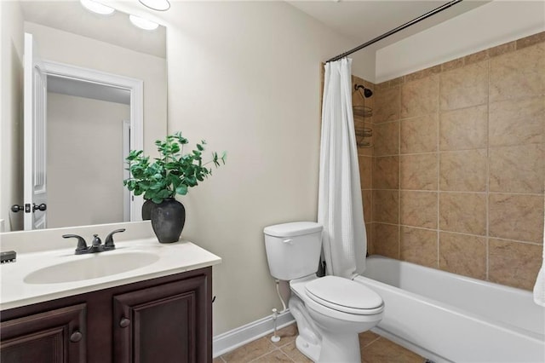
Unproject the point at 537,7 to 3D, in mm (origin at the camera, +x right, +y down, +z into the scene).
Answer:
(1801, -1182, 1776)

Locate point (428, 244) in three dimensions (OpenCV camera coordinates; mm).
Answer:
(1369, 548, 2293)

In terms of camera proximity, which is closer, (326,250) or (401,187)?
(326,250)

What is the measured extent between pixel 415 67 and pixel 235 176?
6.48ft

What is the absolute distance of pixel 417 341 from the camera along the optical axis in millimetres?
1618

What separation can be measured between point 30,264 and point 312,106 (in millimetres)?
1969

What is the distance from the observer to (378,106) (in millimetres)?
2688

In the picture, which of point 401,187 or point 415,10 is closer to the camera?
point 415,10

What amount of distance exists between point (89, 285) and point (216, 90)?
1.27 meters

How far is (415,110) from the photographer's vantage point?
2.39 m

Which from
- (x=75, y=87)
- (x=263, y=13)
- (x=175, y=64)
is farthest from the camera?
(x=263, y=13)

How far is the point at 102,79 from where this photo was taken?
1342 millimetres

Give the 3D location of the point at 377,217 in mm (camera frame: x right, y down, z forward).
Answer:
(1078, 371, 2682)

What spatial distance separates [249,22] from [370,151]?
1655 mm

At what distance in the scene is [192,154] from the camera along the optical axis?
1461 mm

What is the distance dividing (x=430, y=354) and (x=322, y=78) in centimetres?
211

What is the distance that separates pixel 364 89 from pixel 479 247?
168cm

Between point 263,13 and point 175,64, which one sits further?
point 263,13

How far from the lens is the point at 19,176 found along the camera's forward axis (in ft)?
3.81

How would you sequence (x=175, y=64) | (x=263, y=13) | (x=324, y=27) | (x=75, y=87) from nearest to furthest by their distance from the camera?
1. (x=75, y=87)
2. (x=175, y=64)
3. (x=263, y=13)
4. (x=324, y=27)

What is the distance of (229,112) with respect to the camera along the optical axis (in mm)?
1732

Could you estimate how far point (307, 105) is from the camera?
2154 millimetres

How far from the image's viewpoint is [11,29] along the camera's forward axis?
114 cm
